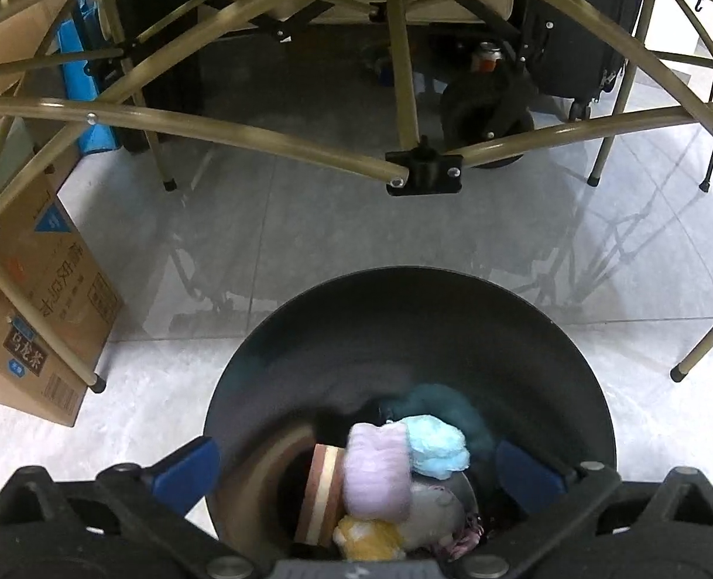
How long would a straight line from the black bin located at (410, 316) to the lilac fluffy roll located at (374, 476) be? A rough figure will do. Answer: 157 mm
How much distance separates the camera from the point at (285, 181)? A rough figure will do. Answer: 777 mm
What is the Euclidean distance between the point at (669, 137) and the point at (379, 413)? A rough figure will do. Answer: 1124 mm
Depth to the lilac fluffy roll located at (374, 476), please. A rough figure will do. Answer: 357 mm
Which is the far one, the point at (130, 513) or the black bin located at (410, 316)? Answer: the black bin located at (410, 316)
